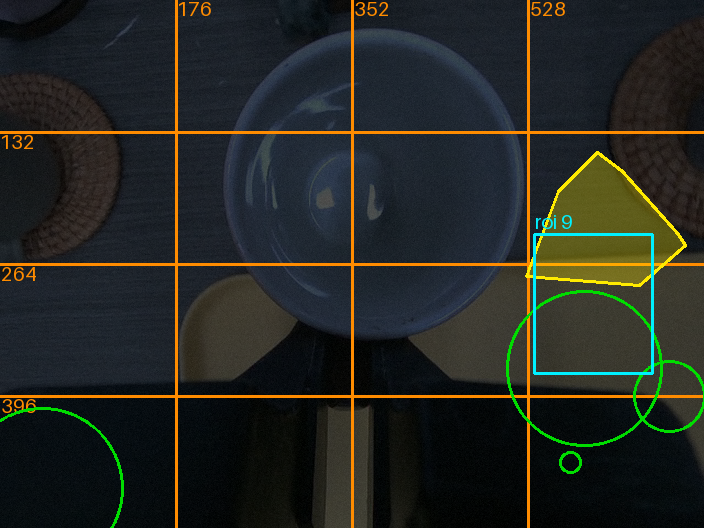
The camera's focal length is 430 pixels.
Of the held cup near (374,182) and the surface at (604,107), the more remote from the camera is the surface at (604,107).
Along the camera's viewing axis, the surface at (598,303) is 8.2 in out.
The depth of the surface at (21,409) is 1.3 in.
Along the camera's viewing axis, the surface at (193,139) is 8.7 in out.
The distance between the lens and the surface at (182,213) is 8.7 in.
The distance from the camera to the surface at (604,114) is 8.3 in.
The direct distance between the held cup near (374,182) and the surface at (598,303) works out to 5.8 in.
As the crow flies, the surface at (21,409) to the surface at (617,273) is 9.1 in.
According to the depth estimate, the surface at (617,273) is 8.1 in from the camera.
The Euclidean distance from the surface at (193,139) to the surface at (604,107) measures 8.2 in.
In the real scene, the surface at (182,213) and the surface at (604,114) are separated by 8.6 in, point to point.
